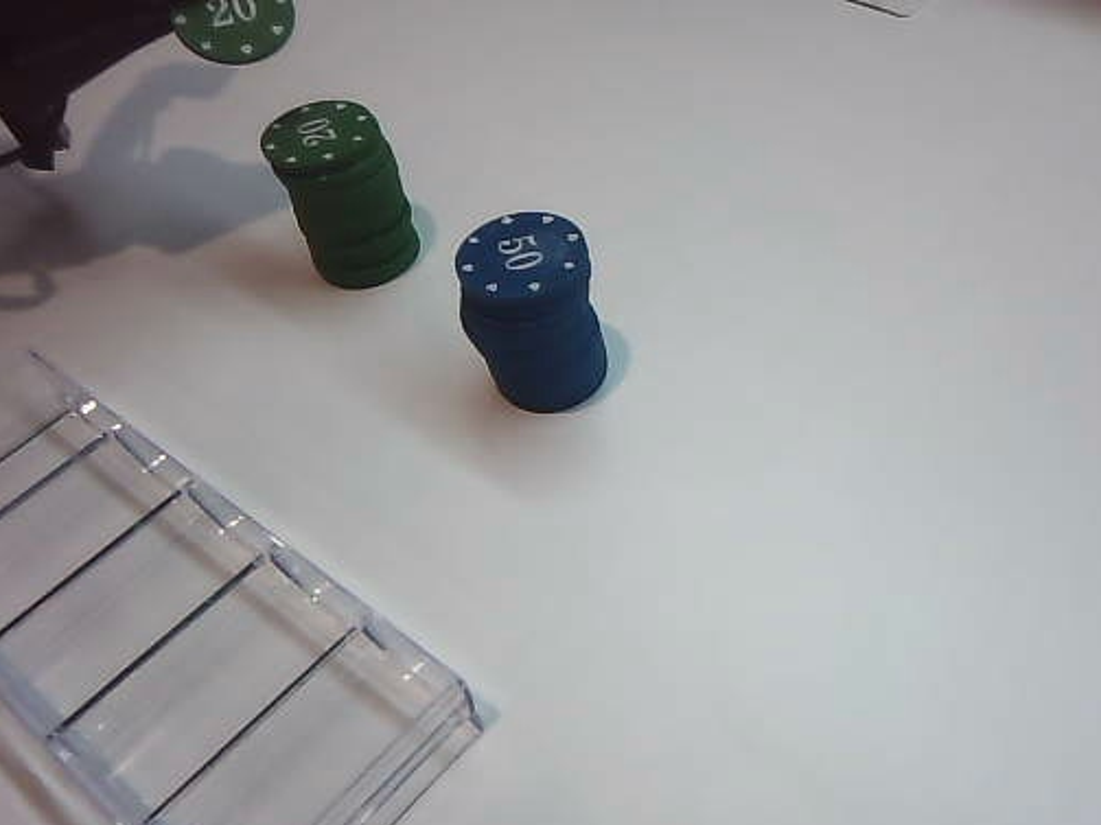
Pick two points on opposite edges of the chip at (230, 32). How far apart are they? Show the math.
Real span: about 3.6 cm
Opposite edges: (176, 32), (292, 32)
Apparent span = 292 - 176 = 116 px
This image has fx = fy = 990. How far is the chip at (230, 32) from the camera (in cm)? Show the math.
Depth = focal length * real span / apparent span = 990 * 3.6 / 116 = 30.7 cm
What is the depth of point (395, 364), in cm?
34.2
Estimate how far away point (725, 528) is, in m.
0.292
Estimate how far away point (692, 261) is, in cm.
35.9
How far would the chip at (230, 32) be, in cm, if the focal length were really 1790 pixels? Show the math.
Depth = focal length * real span / apparent span = 1790 * 3.6 / 116 = 55.6 cm
